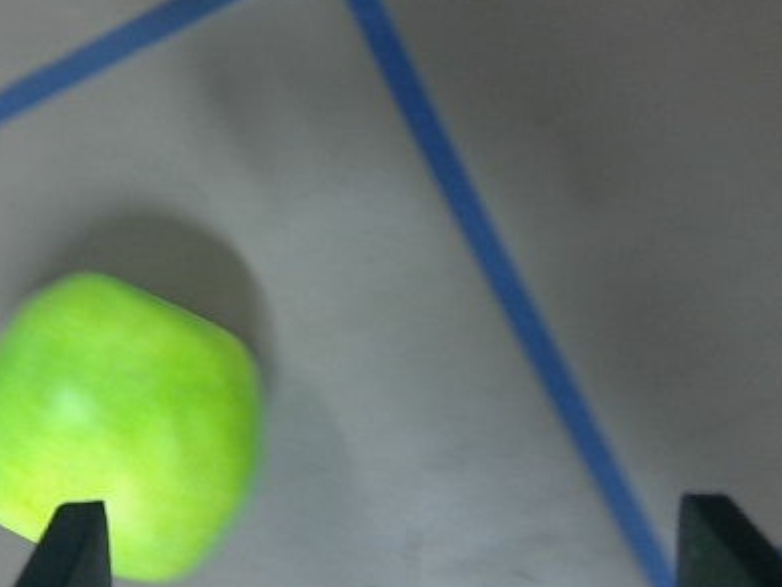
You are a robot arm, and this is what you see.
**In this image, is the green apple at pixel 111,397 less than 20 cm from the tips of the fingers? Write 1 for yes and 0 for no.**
1

